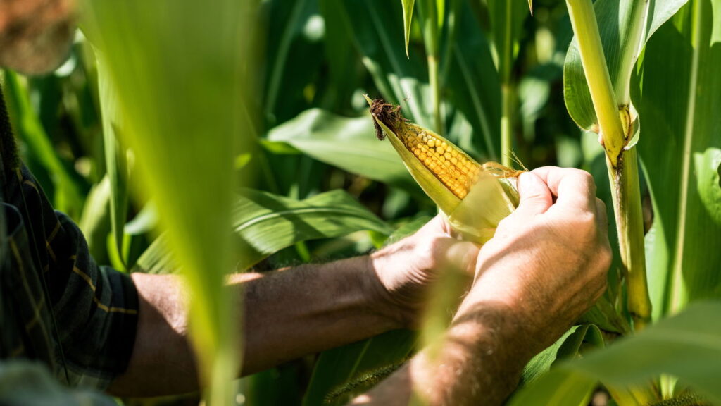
* **the corn cob at (450, 174) width estimate:** 2.0 inches.
* **the sunlit leaf at (278, 226) depth from viewpoint:** 45.6 inches.
* **the green stem at (631, 235) distance from lens:** 36.7 inches.
* **the green stem at (631, 235) aperture needed:** 0.9 inches.
* **straight-line distance the green stem at (631, 235) to the sunlit leaf at (278, 226):** 15.8 inches.
* **the corn cob at (450, 174) depth:** 37.4 inches.
